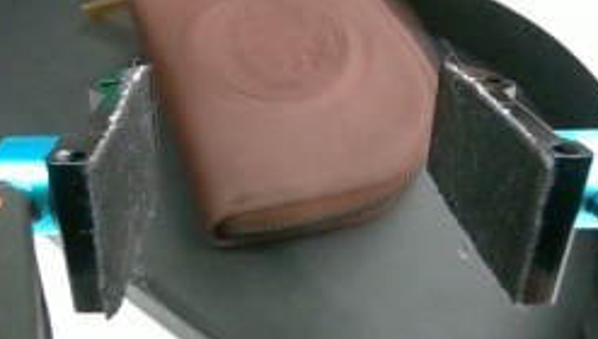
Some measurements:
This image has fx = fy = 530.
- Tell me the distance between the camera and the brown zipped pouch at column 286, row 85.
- 16.2 cm
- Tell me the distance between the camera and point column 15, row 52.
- 19.4 cm
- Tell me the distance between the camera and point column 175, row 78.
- 16.3 cm
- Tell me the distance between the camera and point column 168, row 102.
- 16.3 cm
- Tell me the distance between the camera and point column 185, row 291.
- 15.5 cm
